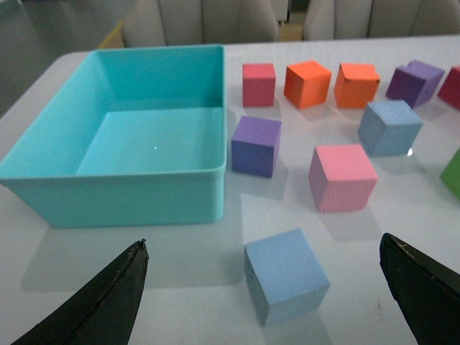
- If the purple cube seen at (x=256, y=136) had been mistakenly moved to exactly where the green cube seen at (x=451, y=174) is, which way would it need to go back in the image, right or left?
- left
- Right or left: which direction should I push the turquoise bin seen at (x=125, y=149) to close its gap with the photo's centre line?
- right
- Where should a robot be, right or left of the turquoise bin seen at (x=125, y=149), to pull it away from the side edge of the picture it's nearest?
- right
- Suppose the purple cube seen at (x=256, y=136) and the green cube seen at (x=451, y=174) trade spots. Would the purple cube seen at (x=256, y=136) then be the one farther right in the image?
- yes
